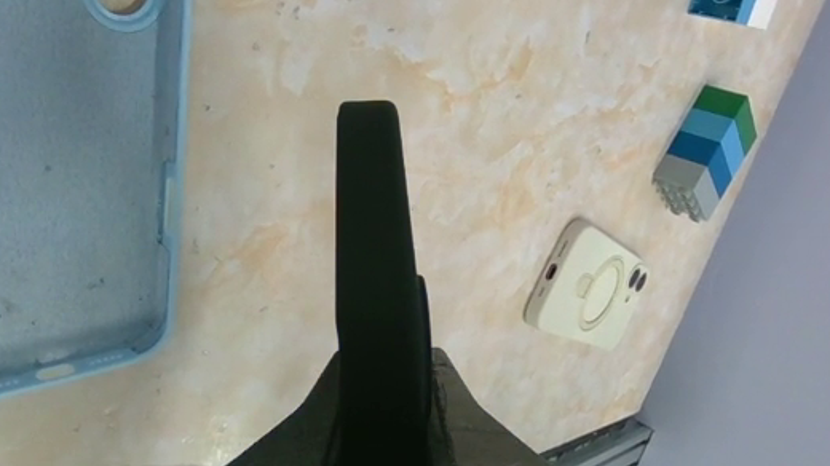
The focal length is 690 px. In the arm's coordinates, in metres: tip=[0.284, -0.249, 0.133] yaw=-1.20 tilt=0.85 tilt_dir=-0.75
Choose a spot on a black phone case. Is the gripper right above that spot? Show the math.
Black phone case: at (372, 259)
Where the gripper would land: (133, 204)
Offset right in the image ~ -0.021 m, ignoring height (the point only appears right of the landing spot because of the viewpoint)
Offset up in the image ~ 0.040 m, ignoring height (the point only appears below the landing spot because of the viewpoint)
Image right, in the arm's axes = (cos(yaw), sin(yaw)) = (cos(-1.20), sin(-1.20)) = (0.362, -0.932)
Image up, in the arm's axes = (-sin(yaw), cos(yaw)) = (0.932, 0.362)
Move = offset right * image right + offset up * image up = -0.021 * (0.362, -0.932) + 0.040 * (0.932, 0.362) = (0.030, 0.034) m
Target = tip + move = (0.284, -0.249) + (0.030, 0.034) = (0.314, -0.215) m
Distance to move = sqrt(0.030**2 + 0.034**2) = 0.045 m
Lined up (within 0.02 m)? 0.045 >= 0.02, so no
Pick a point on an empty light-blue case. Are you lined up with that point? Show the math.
Empty light-blue case: at (24, 149)
Where the gripper would land: (133, 204)
Offset right in the image ~ -0.028 m
Offset up in the image ~ 0.026 m
Image right, in the arm's axes = (cos(yaw), sin(yaw)) = (cos(-1.20), sin(-1.20)) = (0.362, -0.932)
Image up, in the arm's axes = (-sin(yaw), cos(yaw)) = (0.932, 0.362)
Move = offset right * image right + offset up * image up = -0.028 * (0.362, -0.932) + 0.026 * (0.932, 0.362) = (0.014, 0.036) m
Target = tip + move = (0.284, -0.249) + (0.014, 0.036) = (0.298, -0.213) m
Distance to move = sqrt(0.014**2 + 0.036**2) = 0.039 m
Lined up (within 0.02 m)? 0.039 >= 0.02, so no
